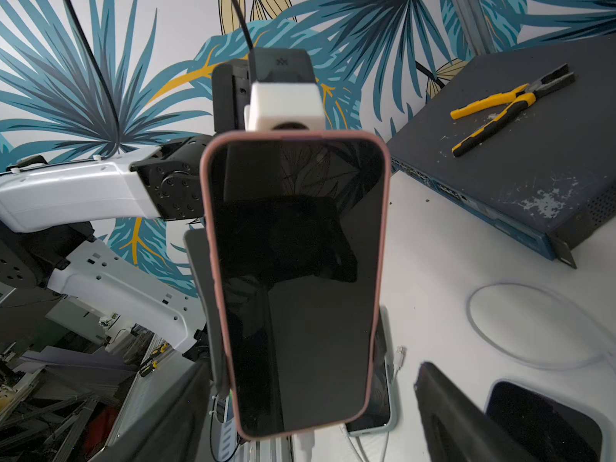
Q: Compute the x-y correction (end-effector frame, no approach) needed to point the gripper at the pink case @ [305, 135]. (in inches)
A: 0.1 inches to the left; 2.9 inches up
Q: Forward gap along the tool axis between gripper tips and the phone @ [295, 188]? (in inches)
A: Approx. 1.3 inches
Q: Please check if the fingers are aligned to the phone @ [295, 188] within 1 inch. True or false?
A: False
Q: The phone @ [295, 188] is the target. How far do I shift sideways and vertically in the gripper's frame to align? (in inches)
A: 0.3 inches to the left; 2.2 inches up
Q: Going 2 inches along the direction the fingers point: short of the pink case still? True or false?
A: False
